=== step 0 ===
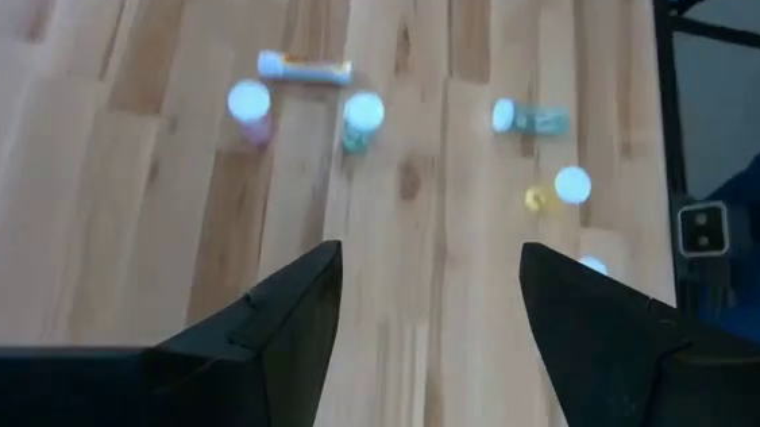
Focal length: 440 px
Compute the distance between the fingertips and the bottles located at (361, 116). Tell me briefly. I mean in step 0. Around 0.20 metres, I'd say.
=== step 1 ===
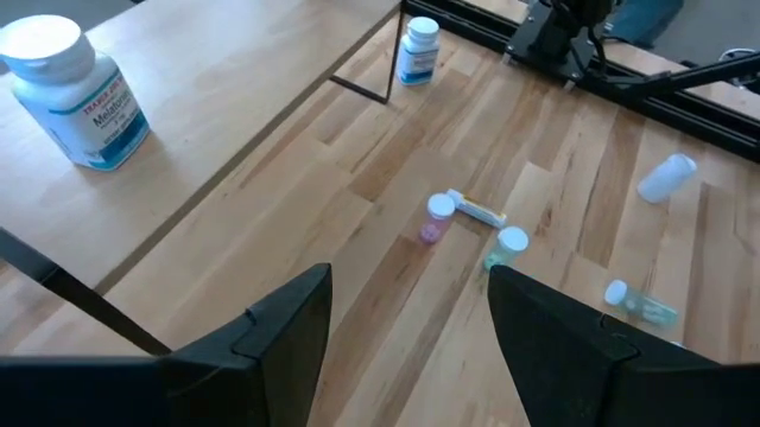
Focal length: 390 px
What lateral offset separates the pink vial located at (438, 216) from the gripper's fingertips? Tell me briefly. Something like 0.04 metres right.
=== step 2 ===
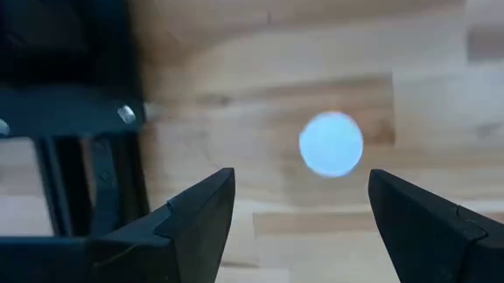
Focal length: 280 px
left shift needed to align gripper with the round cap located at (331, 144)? no
